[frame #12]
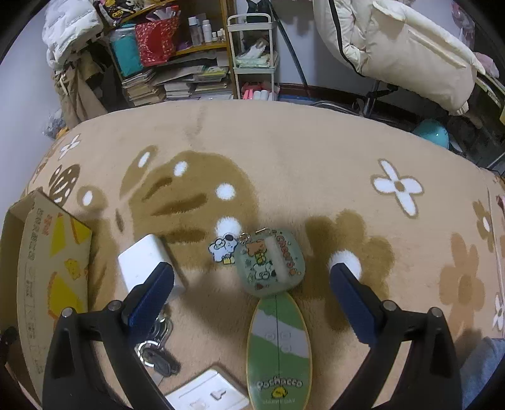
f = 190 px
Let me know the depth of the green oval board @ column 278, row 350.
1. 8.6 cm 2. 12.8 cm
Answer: 2
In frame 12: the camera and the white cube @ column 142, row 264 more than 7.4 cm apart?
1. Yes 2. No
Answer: 1
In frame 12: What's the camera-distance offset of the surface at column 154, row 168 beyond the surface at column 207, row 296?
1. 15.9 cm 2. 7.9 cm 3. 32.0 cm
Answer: 2
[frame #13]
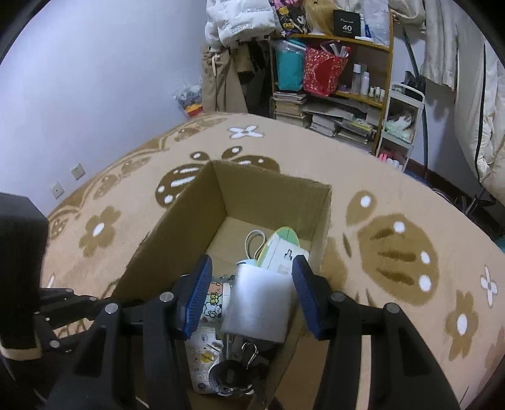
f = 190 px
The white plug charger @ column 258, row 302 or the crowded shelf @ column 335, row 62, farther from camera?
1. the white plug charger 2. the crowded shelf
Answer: 2
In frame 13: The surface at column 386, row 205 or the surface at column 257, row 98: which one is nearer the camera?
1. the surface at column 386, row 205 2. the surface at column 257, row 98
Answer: 1
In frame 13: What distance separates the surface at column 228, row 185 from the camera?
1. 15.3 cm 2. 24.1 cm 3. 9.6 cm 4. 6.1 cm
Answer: 2
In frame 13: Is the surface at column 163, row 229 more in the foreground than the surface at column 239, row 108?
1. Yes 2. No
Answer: 1
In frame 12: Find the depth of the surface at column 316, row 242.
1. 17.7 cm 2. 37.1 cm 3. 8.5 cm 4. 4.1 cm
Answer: 1
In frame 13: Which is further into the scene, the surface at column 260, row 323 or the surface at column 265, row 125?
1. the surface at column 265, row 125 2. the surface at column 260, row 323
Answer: 1
